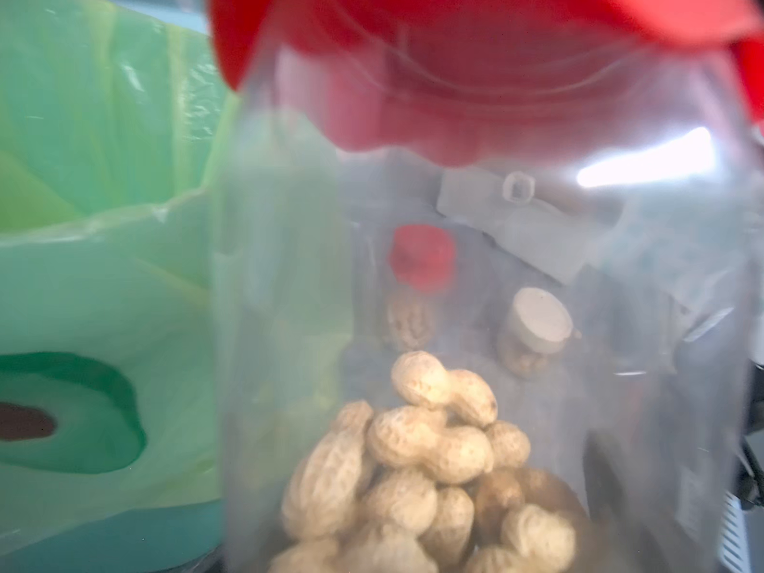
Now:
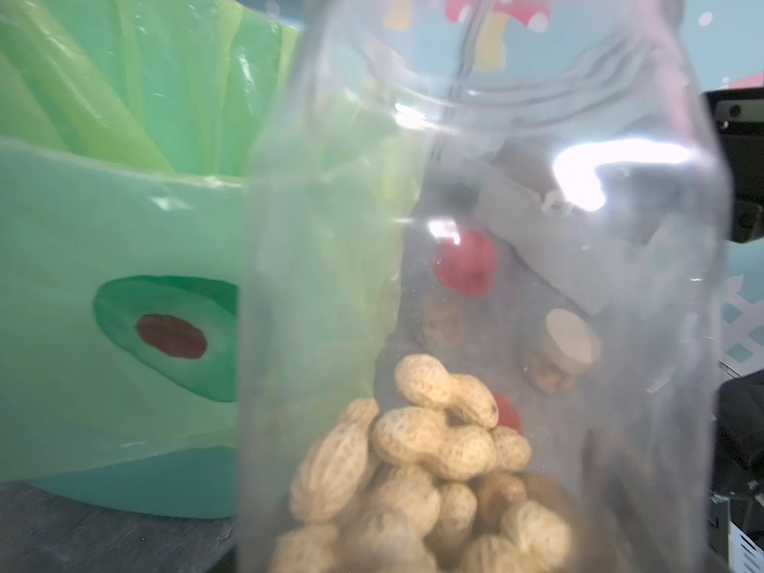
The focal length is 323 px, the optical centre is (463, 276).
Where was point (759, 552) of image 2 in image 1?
[735, 500]
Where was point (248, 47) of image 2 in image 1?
[131, 52]
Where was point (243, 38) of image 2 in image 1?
[122, 42]
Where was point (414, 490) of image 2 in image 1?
moved
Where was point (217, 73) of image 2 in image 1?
[99, 86]
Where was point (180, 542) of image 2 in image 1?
out of view
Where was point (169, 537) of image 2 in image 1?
out of view
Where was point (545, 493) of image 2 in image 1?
on the gripper
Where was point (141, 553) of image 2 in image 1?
out of view
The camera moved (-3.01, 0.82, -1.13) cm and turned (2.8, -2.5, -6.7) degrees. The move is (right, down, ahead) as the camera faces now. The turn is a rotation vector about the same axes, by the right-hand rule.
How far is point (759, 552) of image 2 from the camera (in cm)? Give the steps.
Match in image 1: (735, 500)
Lens distortion: small, but non-square pixels can throw off triangulation
Depth by eye ~ 35.6 cm
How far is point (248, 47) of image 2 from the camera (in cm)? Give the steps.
Match in image 1: (131, 52)
Lens distortion: small, but non-square pixels can throw off triangulation
Depth by eye ~ 22.2 cm
